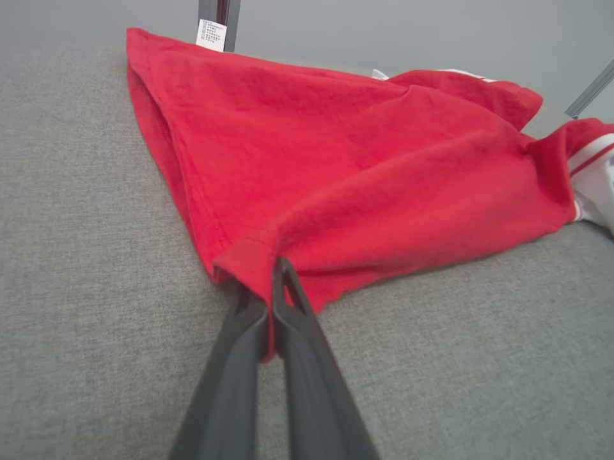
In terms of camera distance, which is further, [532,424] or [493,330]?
[493,330]

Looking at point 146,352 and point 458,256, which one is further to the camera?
point 458,256

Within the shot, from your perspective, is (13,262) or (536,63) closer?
(13,262)

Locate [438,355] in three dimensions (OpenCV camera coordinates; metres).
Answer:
(0.060, 0.058, 0.153)

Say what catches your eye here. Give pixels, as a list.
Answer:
- red cloth [352,166]

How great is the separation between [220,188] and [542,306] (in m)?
0.193

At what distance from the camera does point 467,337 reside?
0.164 meters

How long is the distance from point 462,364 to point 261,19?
0.606 m

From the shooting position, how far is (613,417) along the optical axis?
169 millimetres

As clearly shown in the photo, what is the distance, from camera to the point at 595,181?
24.7cm

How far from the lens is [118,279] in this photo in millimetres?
124

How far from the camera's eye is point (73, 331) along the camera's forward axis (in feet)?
0.356

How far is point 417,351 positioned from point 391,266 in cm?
4.0

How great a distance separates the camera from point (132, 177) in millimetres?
158

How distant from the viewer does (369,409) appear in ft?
0.425

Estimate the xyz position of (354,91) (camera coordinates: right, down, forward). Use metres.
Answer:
(0.032, -0.095, 0.220)

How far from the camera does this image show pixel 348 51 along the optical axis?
2.125 ft

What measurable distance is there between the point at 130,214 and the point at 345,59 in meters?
0.638
